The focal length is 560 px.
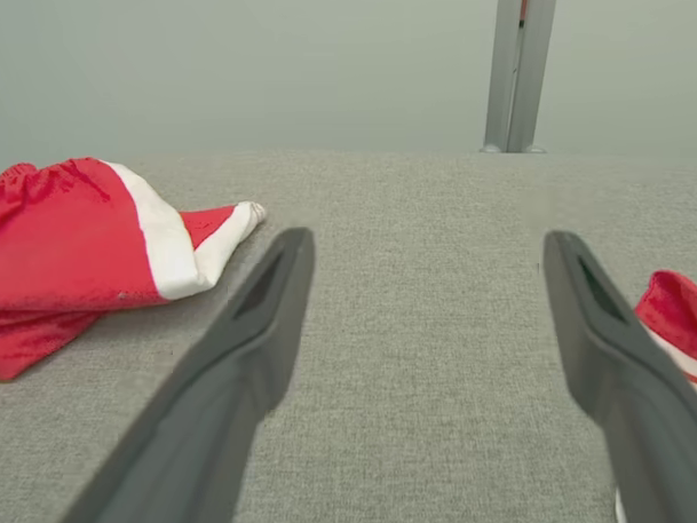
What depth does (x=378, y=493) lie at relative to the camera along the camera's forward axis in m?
0.216

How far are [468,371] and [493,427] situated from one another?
3.1 centimetres

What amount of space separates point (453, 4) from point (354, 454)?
619mm

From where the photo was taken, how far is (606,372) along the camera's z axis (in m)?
0.076

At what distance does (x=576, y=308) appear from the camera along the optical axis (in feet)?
0.275

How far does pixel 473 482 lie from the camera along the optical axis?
0.216 metres

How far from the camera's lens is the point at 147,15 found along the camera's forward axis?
704 millimetres

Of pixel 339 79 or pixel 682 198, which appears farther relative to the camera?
pixel 339 79

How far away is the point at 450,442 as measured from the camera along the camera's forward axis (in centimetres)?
22.9

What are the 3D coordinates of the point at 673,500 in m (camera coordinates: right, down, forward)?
(0.035, 0.026, 0.059)

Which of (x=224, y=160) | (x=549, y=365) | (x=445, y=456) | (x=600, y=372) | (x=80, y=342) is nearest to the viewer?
(x=600, y=372)

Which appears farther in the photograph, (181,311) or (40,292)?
(181,311)

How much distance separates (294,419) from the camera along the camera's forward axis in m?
0.244

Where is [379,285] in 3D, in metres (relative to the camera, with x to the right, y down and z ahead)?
(0.018, 0.013, 0.309)

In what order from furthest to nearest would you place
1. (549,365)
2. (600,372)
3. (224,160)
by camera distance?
(224,160)
(549,365)
(600,372)

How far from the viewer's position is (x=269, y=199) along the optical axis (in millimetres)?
397

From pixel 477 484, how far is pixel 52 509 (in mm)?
158

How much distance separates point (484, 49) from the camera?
2.320 ft

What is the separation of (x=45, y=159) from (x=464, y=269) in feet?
2.345

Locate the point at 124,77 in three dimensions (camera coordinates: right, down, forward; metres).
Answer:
(-0.293, -0.244, 0.748)

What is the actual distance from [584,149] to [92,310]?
2.323ft

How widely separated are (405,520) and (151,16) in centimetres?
69.2

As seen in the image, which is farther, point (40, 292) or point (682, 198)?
point (682, 198)
